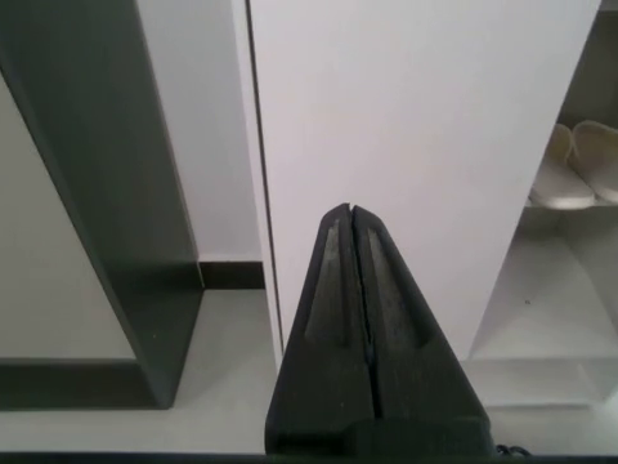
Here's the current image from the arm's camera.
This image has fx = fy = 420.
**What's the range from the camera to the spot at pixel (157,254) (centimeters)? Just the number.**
55.7

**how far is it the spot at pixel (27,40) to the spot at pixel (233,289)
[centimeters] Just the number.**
51.8

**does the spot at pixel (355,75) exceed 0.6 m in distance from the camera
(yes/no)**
No.

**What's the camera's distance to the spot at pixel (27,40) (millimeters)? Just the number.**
320

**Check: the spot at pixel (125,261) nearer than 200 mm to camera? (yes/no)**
No.

